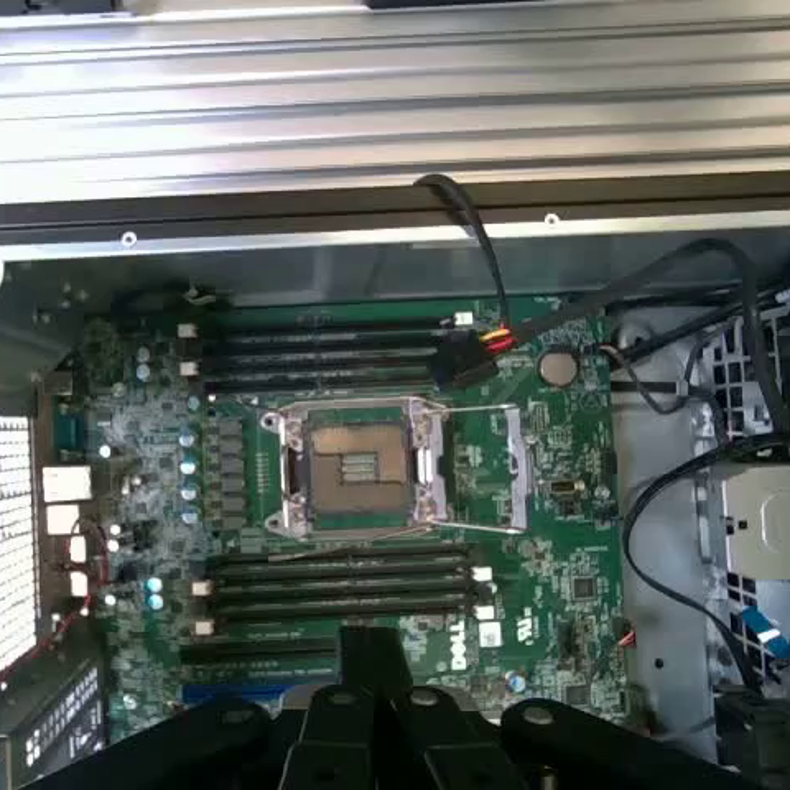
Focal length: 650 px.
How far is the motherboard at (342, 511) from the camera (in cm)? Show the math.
Physical span ≈ 28.6 cm
Edges: (100, 522), (614, 500)
Span in the image = √((614 − 100)² + (522 − 500)²) = 514 px
Depth = focal length × physical span ÷ span in the image = 650 × 28.6 ÷ 514 = 36.2 cm
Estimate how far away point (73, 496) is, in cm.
32.9
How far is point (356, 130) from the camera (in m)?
0.382
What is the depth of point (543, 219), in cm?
21.2
